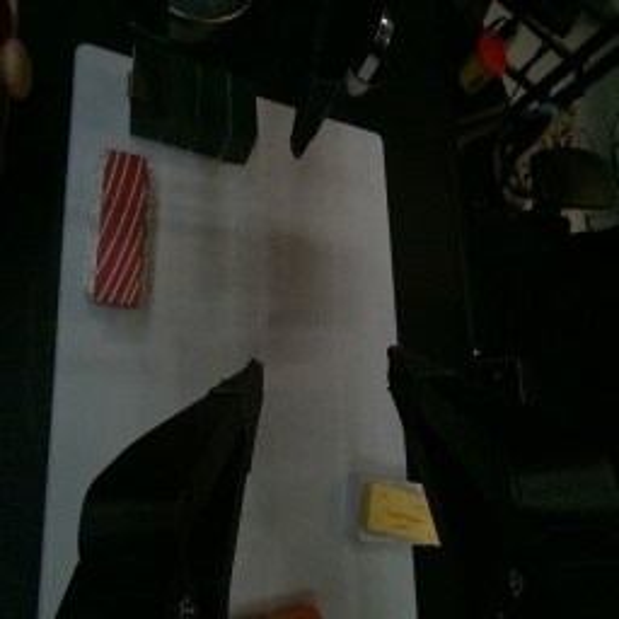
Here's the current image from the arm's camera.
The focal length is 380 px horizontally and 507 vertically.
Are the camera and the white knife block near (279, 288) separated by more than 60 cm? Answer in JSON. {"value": null}
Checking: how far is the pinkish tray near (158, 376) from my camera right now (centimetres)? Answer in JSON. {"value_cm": null}
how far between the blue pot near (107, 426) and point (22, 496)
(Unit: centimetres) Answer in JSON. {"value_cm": null}
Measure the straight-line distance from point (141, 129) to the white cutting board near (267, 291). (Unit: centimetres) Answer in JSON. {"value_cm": 14}
